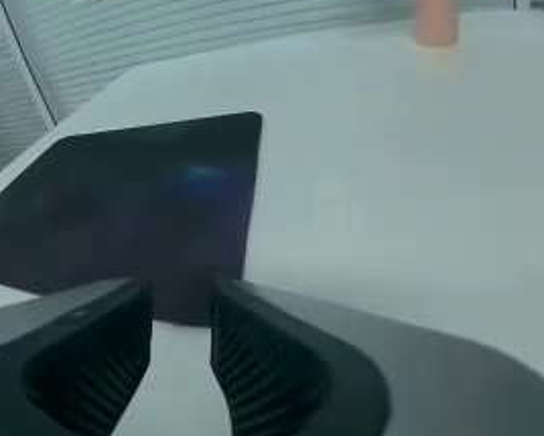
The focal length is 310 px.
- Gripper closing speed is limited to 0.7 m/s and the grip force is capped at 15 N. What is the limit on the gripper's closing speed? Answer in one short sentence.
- The gripper's closing speed is limited to 0.7 m/s.
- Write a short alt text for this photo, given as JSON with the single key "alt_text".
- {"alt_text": "Gripper fingers above a white table with a dark flat mat and an orange-pink upright object near the far edge"}
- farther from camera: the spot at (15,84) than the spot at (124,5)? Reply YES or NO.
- YES
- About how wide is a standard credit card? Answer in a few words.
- About 8.6 centimetres
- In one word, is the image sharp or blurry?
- Blurry
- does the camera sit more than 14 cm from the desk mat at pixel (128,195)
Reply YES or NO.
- YES
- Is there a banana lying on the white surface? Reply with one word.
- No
